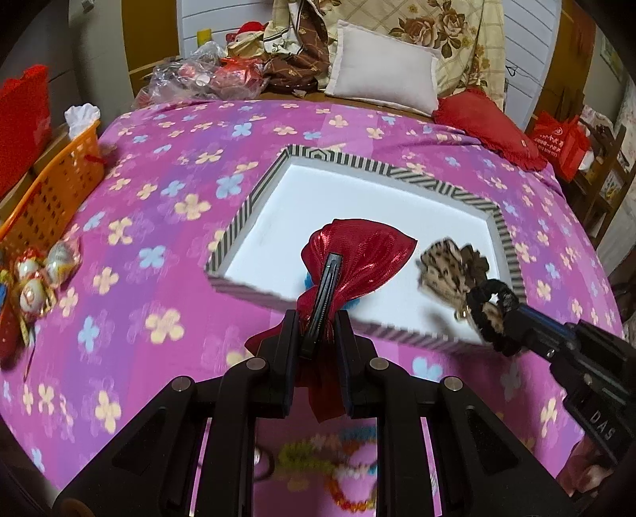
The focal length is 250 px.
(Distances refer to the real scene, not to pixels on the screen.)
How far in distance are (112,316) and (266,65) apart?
0.84m

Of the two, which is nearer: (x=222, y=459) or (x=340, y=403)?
(x=222, y=459)

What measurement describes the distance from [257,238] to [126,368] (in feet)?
0.65

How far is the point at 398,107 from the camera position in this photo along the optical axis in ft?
2.20

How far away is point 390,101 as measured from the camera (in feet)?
2.18

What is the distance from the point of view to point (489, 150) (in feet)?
1.68

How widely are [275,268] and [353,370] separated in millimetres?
174

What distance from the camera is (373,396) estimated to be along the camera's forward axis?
0.07 meters

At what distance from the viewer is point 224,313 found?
0.691 ft

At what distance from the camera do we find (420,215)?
0.992 ft

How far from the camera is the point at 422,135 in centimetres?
41.6

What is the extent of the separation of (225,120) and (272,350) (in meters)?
0.53

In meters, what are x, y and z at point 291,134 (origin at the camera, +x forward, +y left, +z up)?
(0.418, 0.044, 0.237)

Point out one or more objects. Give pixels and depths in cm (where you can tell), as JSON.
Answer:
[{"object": "shiny red bow hair clip", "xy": [358, 255], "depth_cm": 12.4}, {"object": "colourful bead necklace", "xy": [338, 469]}, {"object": "striped box", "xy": [262, 187], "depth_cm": 27.4}, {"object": "pink flowered bedspread", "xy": [167, 207], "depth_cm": 26.5}]

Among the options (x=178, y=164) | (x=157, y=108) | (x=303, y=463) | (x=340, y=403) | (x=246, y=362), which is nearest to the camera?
(x=246, y=362)

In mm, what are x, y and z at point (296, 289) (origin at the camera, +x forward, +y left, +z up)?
(229, 17, -28)

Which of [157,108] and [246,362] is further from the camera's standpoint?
[157,108]

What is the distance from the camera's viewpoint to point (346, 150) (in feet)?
1.21
